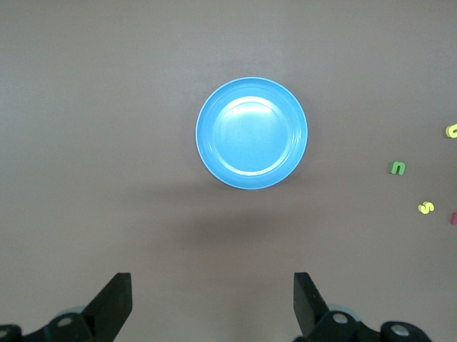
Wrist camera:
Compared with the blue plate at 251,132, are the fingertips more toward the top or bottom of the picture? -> Bottom.
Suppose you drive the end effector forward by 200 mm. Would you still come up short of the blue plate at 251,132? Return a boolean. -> True
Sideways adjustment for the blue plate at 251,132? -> 4.8 cm to the right.
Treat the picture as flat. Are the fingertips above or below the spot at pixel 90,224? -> Below.
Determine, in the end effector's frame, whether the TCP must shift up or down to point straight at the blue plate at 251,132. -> Up.
